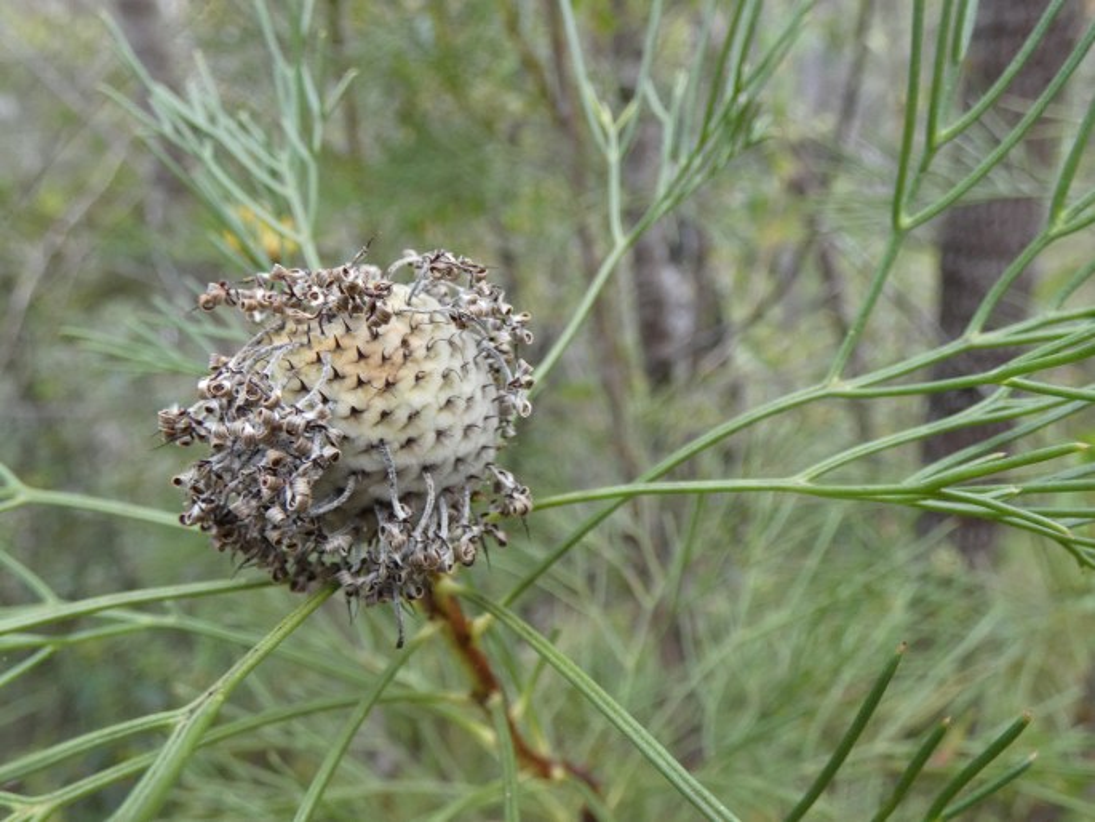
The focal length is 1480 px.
To pick up the dried seed cone, how wide is it across in cm? Round it.
4 cm.

Looking at this photo, what's the depth of the dried seed cone in cm? Round it.
15 cm.

Given the reddish brown stem located at (493, 686) and the green stem located at (205, 718), return the one farther from the camera.
The reddish brown stem.

